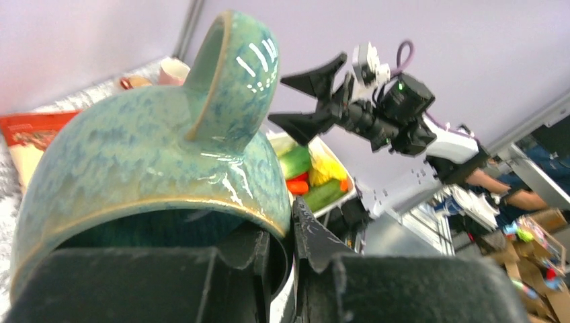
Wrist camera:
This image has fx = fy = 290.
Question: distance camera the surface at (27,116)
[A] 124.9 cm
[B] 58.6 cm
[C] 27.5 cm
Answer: B

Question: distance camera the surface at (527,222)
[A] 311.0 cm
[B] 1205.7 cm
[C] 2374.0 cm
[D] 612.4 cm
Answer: A

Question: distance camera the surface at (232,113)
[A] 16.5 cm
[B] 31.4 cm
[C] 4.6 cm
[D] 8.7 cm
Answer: D

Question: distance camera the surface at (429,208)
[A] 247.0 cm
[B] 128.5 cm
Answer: B

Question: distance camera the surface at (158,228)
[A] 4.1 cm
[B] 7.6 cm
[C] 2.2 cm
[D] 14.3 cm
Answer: D

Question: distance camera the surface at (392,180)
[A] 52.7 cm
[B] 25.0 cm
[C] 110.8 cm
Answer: C

